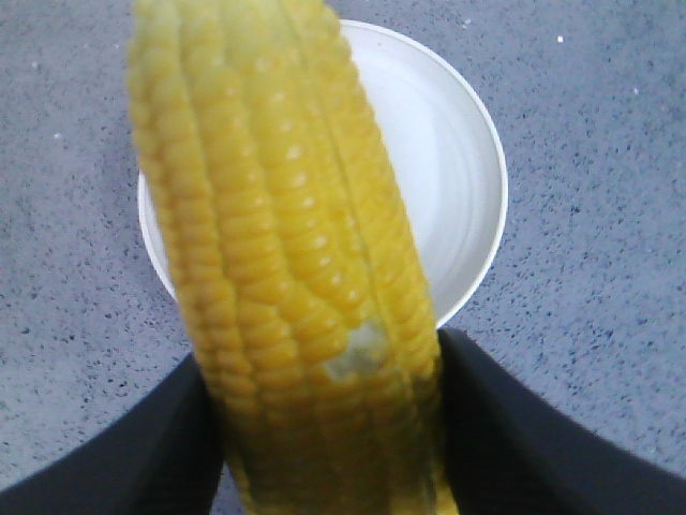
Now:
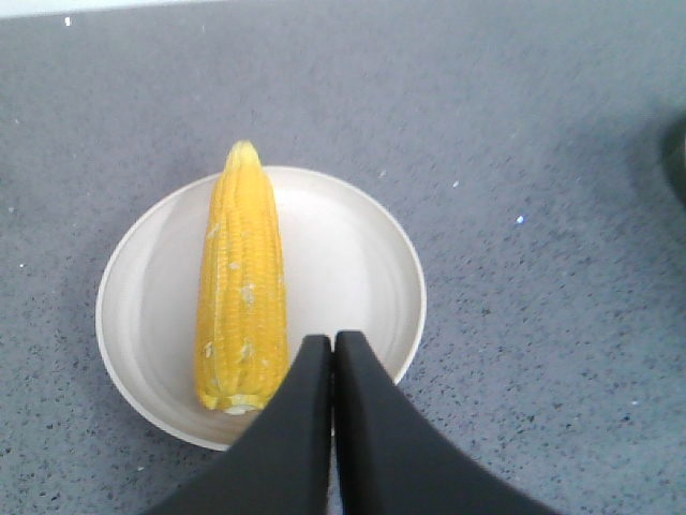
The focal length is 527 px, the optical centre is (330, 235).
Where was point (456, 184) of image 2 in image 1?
[560, 38]
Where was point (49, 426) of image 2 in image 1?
[108, 315]
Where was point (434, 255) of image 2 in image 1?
[521, 137]
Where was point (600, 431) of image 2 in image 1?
[684, 353]
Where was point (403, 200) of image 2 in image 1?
[490, 60]
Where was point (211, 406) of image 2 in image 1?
hidden
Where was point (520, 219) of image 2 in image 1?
[636, 90]
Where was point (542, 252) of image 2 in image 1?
[657, 136]
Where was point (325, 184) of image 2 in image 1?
[395, 42]
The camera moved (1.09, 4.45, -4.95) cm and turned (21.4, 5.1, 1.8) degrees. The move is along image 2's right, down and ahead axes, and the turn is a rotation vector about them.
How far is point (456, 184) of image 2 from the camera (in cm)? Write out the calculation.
Match in image 1: (560, 38)
Lens distortion: small
Corrected for the turn = (560, 38) rotated by (-21.4, -5.1, -1.8) degrees = (490, 241)
Parallax in y = 241 - 184 = 57 px
Pixels from centre = 241 - 235 = 6 px
Depth = (focal length × move down - pixels from centre × move ahead) / parallax = (527 × 4.45 - 6 × (-4.95)) / 57 = (2345.15 - (-29.7)) / 57 = 2374.85 / 57 = 41.7 cm
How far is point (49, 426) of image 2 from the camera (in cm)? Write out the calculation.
Match in image 1: (108, 315)
Lens distortion: small
Corrected for the turn = (108, 315) rotated by (-21.4, -5.1, -1.8) degrees = (18, 560)
Parallax in y = 560 - 426 = 134 px
Pixels from centre = 560 - 235 = 325 px
Depth = (focal length × move down - pixels from centre × move ahead) / parallax = (527 × 4.45 - 325 × (-4.95)) / 134 = (2345.15 - (-1608.75)) / 134 = 3953.9 / 134 = 29.5 cm
